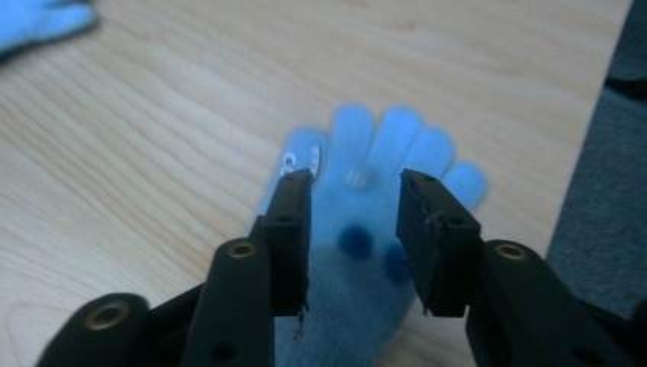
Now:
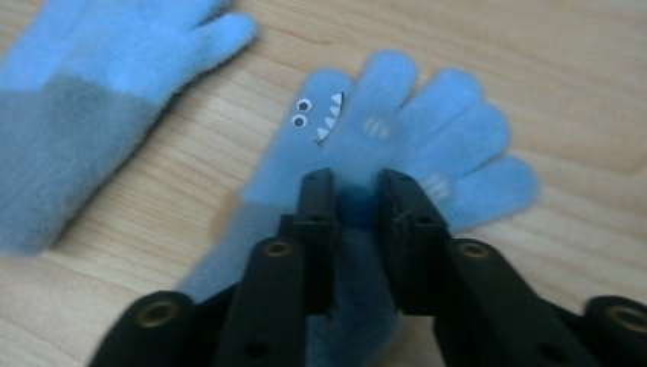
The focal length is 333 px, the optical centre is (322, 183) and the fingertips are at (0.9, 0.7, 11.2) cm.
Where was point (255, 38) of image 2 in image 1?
[94, 24]
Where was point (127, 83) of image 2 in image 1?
out of view
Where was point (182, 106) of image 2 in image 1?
[15, 61]
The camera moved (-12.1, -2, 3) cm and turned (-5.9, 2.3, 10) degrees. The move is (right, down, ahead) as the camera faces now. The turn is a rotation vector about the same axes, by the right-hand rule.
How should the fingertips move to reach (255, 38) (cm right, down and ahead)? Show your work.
Same point in image 1: (94, 24)
Lens distortion: small
With the camera's turn undone = (94, 24) rotated by (5.9, -2.3, -10) degrees = (32, 22)
Parallax in x = 32 - 255 = -223 px
Pixels from centre = 32 - 322 = -290 px
Depth = (focal length * move right - pixels from centre * move ahead) / parallax = (333 * (-12.1) - (-290) * 3) / (-223) = (-4029.3 - (-870)) / (-223) = -3159.3 / (-223) = 14.2 cm
Right of the camera = (x - centre x) * depth / focal length = (255 - 322) * 14.2 / 333 = -2.9 cm
Down from the camera = (y - centre y) * depth / focal length = (38 - 183) * 14.2 / 333 = -6.2 cm
Offset = (right, down, depth) - fingertips = (-2.9, -6.2, 14.2) - (0.9, 0.7, 11.2) = (-3.8, -6.9, 3.0) cm
Is that point where the fingertips would close? no
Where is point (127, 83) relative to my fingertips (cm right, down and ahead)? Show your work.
Same point in image 1: out of view, so can't triangulate
Depth by eye: about 11.8 cm
Right of the camera = (x - centre x) * depth / focal length = (127 - 322) * 11.8 / 333 = -6.9 cm
Down from the camera = (y - centre y) * depth / focal length = (83 - 183) * 11.8 / 333 = -3.5 cm
Offset = (right, down, depth) - fingertips = (-6.9, -3.5, 11.8) - (0.9, 0.7, 11.2) = (-7.8, -4.2, 0.6) cm
Is that point where the fingertips would close? no
